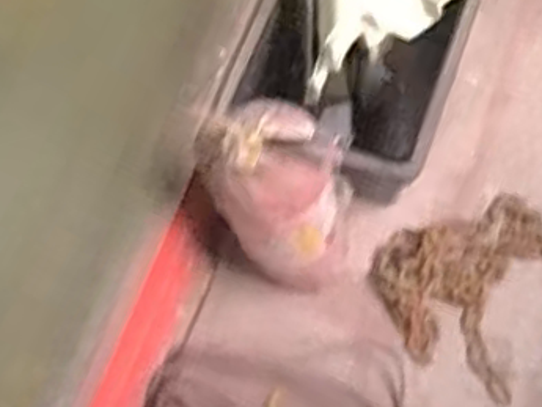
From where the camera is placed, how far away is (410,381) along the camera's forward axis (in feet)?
4.25

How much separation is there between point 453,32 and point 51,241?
636mm

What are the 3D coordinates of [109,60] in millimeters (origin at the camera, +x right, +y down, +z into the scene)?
(-221, -197, 1222)

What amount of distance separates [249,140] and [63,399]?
40.9 cm

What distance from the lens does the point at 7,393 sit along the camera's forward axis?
1.08 meters

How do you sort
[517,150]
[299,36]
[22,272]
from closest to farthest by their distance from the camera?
[22,272]
[299,36]
[517,150]

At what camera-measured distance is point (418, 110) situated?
4.218ft

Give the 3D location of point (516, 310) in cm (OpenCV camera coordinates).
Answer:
(37.0, 16.1, 132.3)

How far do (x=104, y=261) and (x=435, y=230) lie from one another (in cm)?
51.4

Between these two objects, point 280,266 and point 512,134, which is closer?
point 280,266

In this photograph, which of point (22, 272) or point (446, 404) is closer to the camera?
point (22, 272)

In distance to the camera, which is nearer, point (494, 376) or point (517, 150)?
point (494, 376)

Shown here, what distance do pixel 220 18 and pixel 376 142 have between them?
0.29m

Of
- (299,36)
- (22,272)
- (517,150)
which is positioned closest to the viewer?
(22,272)

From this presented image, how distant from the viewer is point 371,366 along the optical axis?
4.259ft

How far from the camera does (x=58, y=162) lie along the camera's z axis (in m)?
1.19

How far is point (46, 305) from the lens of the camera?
1.15 meters

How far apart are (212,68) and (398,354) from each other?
0.50 meters

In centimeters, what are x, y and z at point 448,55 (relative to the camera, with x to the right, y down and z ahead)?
(26.0, -21.6, 126.6)

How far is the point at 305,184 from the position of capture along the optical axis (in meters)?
1.02

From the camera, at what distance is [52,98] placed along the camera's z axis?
3.926 feet

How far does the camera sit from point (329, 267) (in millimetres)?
1331

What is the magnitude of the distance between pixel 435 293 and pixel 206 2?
21.46 inches
